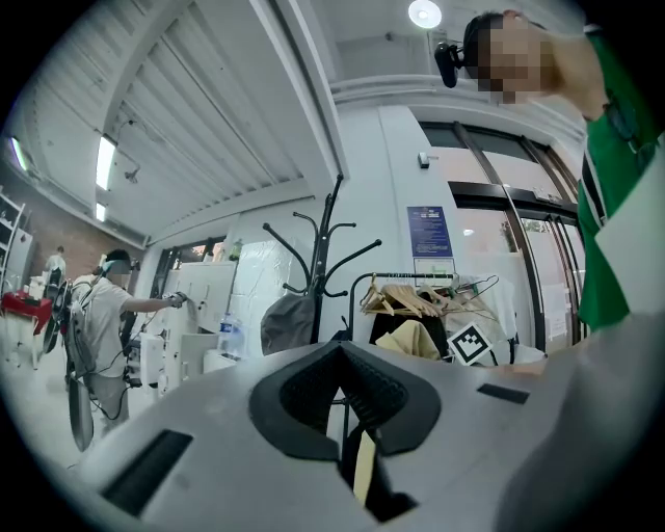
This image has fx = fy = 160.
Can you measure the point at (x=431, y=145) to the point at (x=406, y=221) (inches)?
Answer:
75.2 inches.
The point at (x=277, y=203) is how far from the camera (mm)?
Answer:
1671 millimeters.
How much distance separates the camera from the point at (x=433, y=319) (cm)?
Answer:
64.4 centimeters.
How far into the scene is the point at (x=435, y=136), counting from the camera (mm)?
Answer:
1969 millimeters.
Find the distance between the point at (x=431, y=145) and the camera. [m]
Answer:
1.854 meters.
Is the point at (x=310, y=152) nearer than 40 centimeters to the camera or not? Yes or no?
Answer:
No.
